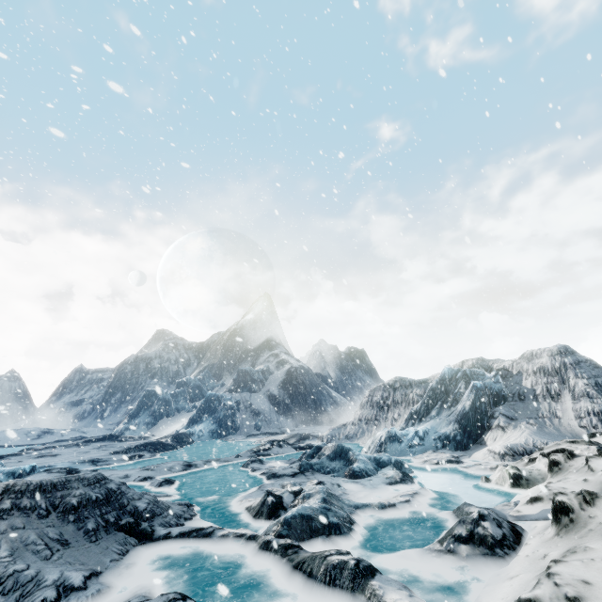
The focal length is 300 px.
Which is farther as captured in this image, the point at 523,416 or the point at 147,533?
the point at 523,416

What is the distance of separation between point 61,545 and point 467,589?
7.62 m

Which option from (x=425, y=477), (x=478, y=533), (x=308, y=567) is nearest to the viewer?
(x=308, y=567)

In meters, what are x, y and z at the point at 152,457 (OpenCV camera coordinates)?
(-11.28, 11.93, 22.92)

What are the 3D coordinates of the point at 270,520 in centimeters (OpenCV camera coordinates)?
(-80, 576, 789)

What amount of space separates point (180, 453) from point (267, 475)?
17.1 m

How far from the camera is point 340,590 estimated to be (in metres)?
4.70

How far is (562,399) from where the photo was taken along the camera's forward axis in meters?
16.7

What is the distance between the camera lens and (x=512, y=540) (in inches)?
227

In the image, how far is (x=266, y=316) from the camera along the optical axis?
77500 mm

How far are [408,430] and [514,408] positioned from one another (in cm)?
618

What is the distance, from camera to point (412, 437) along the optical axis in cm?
1769

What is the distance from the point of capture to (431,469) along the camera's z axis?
13.2 m

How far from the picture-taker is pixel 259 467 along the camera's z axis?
1520 cm

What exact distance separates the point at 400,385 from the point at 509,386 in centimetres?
890

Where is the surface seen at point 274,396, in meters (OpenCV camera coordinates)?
(-4.27, 15.20, 47.91)

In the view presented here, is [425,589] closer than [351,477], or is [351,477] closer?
[425,589]

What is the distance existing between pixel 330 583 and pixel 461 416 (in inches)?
645

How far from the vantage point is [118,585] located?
541 centimetres

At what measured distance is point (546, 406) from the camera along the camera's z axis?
16.8m

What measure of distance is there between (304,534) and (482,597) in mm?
3506

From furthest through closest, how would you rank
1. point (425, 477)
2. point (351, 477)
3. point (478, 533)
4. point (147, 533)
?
point (425, 477), point (351, 477), point (147, 533), point (478, 533)
